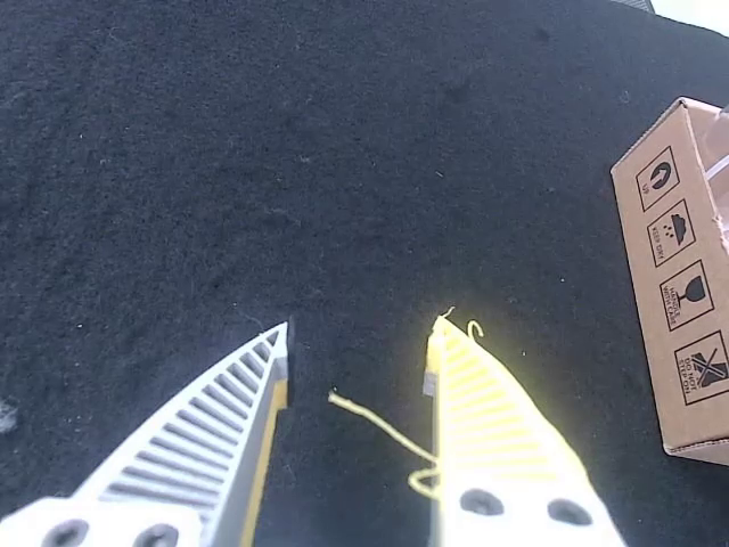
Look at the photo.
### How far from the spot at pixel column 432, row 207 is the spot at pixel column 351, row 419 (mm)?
108 millimeters.

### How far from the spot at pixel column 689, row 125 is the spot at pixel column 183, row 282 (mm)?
230 millimeters.

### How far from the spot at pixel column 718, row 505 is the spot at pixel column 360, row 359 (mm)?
151 millimeters.

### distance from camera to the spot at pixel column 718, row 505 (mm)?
200 millimeters.

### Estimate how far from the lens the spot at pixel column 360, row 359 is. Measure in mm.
199 millimeters.

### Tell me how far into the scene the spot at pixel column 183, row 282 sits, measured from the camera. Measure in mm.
199 millimeters.

